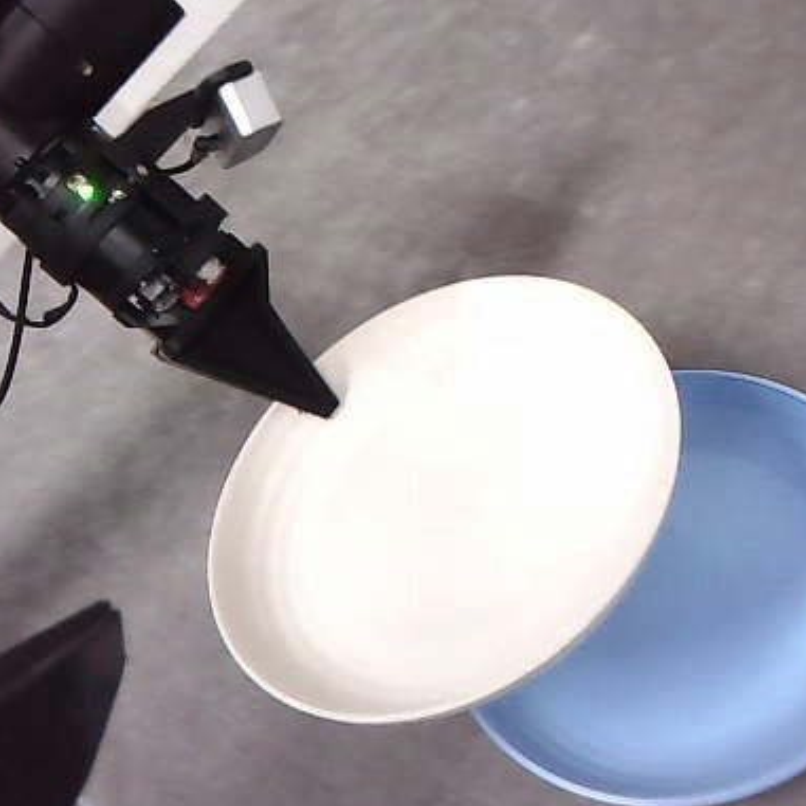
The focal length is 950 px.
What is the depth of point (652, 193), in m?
0.567
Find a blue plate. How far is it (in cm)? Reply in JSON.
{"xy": [692, 701], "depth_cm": 38.0}
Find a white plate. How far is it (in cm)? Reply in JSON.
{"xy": [419, 542], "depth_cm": 38.5}
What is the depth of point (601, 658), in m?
0.402
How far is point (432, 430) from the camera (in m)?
0.414
